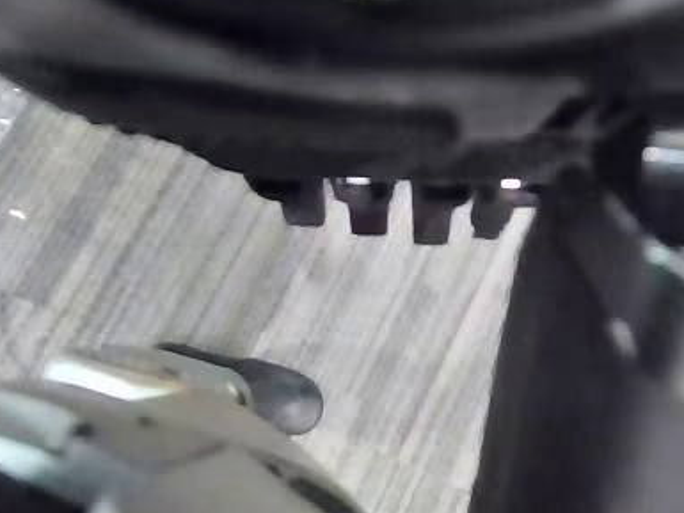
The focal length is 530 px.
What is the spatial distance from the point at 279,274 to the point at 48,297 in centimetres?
22.8

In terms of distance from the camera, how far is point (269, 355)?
0.59 meters

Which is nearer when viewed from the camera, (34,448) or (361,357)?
(34,448)

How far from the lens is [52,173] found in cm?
57.5

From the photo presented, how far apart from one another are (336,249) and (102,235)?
0.779 ft

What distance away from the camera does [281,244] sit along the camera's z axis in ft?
1.94

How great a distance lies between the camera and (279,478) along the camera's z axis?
0.11 m

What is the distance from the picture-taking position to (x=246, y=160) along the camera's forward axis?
0.238 ft

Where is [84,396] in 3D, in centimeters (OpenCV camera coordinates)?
(-4.9, 2.7, 10.9)

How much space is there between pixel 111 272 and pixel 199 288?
0.09 meters

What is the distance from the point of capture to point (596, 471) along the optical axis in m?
0.04

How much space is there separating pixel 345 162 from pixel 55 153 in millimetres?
587

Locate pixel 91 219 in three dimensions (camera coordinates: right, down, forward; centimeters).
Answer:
(-25.1, -3.7, 57.7)

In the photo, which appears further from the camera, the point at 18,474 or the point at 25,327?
the point at 25,327

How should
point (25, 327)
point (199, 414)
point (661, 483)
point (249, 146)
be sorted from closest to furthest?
1. point (661, 483)
2. point (249, 146)
3. point (199, 414)
4. point (25, 327)

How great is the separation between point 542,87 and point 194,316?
0.57m

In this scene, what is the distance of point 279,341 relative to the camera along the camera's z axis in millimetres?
594

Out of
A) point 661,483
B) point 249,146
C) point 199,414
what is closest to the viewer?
point 661,483

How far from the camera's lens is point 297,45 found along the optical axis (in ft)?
0.16

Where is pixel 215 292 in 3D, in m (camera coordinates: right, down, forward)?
(-0.133, 0.039, 0.586)

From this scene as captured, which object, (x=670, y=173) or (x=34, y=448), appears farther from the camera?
(x=34, y=448)

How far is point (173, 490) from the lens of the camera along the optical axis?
88 millimetres

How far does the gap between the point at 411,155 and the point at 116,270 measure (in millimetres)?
570
